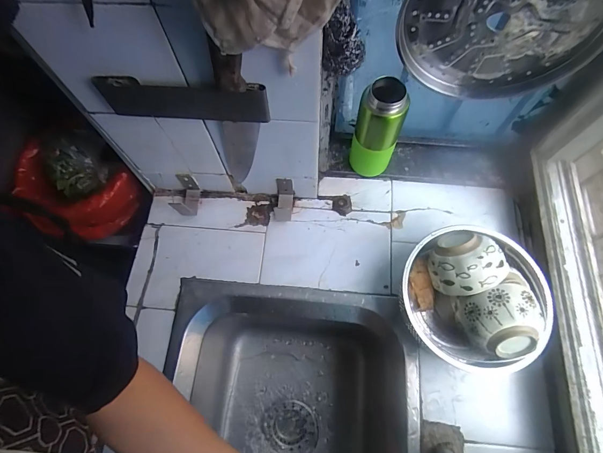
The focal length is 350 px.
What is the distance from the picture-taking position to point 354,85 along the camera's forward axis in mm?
558

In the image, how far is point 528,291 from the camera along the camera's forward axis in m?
0.48

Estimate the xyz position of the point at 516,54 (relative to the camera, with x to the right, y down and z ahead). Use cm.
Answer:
(28.4, -22.7, 45.8)

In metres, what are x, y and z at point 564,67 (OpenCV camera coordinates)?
(0.338, -0.204, 0.446)

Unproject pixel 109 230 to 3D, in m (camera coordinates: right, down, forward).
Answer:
(-0.387, 0.008, 0.699)

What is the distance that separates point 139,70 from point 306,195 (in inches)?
13.32

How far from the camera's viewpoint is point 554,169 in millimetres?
621

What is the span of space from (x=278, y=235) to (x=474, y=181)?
378 millimetres

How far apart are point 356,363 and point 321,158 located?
0.43 metres

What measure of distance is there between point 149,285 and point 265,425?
0.37m

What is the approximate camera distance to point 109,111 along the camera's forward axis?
0.45 m

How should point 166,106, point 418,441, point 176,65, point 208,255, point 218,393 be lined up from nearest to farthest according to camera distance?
point 176,65 → point 166,106 → point 418,441 → point 208,255 → point 218,393

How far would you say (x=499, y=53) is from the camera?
461mm

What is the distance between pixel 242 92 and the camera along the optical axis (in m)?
0.39

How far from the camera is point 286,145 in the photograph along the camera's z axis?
0.50m

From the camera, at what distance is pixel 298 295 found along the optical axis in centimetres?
58.5

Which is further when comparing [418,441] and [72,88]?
[418,441]

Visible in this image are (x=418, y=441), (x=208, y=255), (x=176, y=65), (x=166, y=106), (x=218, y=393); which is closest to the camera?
(x=176, y=65)

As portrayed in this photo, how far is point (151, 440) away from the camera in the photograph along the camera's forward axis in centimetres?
34.5

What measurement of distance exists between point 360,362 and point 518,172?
0.47 metres

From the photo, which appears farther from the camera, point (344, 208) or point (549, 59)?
point (344, 208)

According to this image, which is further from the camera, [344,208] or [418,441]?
[344,208]

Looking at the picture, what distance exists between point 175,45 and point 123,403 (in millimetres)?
360
